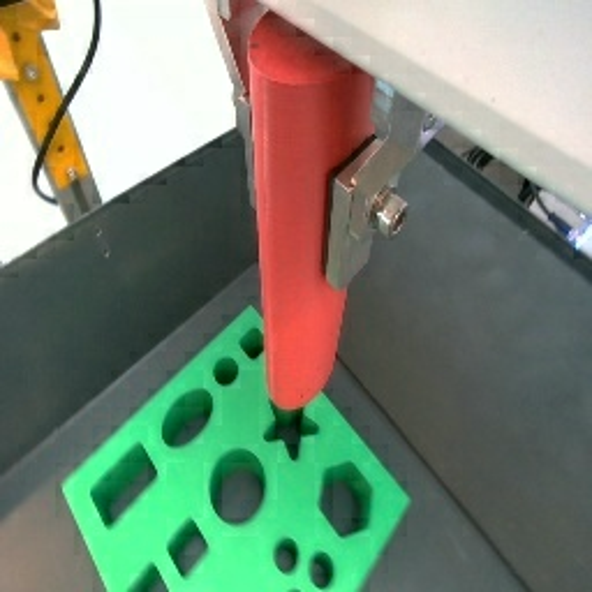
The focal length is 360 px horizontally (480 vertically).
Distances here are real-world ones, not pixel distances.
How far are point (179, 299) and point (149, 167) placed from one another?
0.825 feet

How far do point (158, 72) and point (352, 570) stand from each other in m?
0.744

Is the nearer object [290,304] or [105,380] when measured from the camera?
[290,304]

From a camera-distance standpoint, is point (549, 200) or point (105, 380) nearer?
point (105, 380)

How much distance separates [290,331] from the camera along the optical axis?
172mm

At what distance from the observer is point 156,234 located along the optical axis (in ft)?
1.328

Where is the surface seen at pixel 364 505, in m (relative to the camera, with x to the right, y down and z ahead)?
(0.075, 0.157, 0.358)

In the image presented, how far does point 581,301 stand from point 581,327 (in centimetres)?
1.8

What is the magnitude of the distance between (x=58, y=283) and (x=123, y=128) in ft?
1.243

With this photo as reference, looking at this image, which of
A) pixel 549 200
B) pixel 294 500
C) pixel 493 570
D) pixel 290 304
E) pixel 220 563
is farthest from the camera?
pixel 549 200

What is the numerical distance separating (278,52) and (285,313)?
3.26 inches

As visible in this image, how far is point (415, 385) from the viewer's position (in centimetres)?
40.9

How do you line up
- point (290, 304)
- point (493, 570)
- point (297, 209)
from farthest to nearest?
point (493, 570) → point (290, 304) → point (297, 209)

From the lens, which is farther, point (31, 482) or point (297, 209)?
point (31, 482)

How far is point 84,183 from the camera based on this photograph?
384 mm

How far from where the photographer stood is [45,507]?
0.361 m

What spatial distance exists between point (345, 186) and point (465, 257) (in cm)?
31.0

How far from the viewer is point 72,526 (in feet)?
1.165

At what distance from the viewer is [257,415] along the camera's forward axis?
0.370 m

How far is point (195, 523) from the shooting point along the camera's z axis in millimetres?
323

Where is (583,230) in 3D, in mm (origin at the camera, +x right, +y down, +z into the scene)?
(447, -75, 542)

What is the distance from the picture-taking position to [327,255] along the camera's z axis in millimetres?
148

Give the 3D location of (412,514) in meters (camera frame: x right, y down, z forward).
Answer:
(0.132, 0.175, 0.383)
